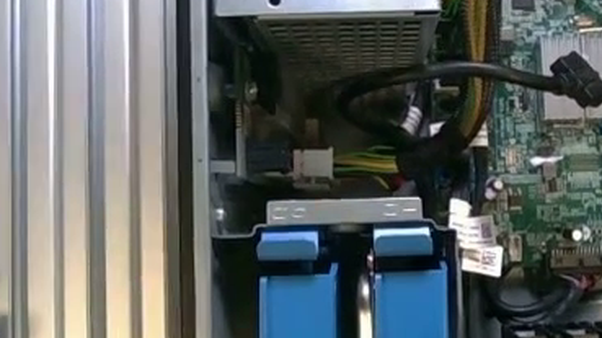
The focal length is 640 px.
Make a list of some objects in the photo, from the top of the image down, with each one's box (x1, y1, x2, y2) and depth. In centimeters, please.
1. black cable: [336, 60, 563, 122]; 25.4 cm
2. black cable: [468, 147, 491, 216]; 27.6 cm
3. black cable: [481, 266, 584, 323]; 30.8 cm

